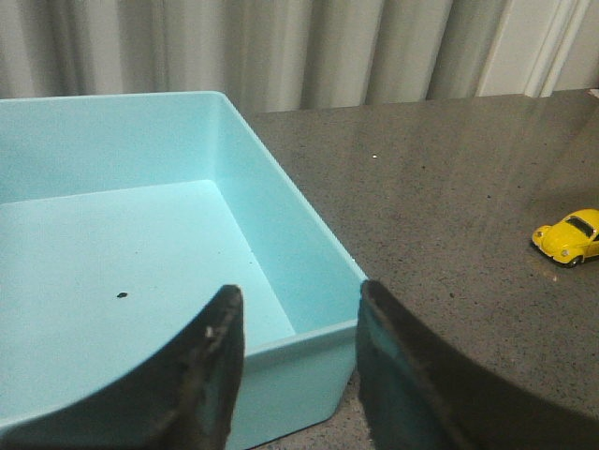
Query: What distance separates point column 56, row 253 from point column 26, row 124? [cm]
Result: That's roughly 11.8 cm.
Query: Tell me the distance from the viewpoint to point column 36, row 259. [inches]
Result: The depth is 14.8 in.
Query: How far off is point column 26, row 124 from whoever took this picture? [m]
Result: It's 0.405 m away.
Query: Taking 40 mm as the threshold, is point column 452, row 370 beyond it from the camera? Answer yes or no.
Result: yes
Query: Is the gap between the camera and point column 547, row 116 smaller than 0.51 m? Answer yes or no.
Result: no
